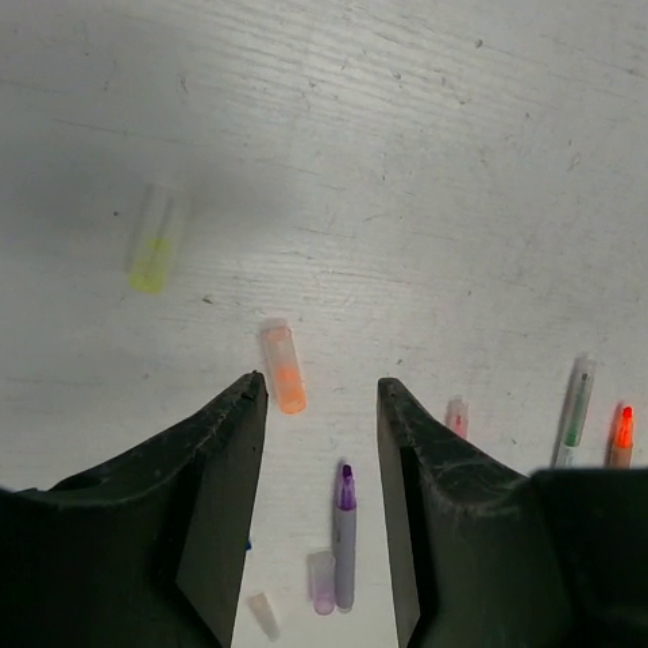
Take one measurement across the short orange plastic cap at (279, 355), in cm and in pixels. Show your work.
Physical size ~ 4.4 cm
Edge pixels: (271, 320), (294, 414)
Size in the image = sqrt((294 - 271)**2 + (414 - 320)**2) = 97 px
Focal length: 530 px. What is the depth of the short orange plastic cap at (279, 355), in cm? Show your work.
Depth = focal length * physical size / size in the image = 530 * 4.4 / 97 = 24.0 cm
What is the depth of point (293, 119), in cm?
19.7
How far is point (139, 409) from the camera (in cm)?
23.1
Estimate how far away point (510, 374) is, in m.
0.276
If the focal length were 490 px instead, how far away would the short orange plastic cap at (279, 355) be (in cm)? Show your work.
Depth = focal length * physical size / size in the image = 490 * 4.4 / 97 = 22.2 cm
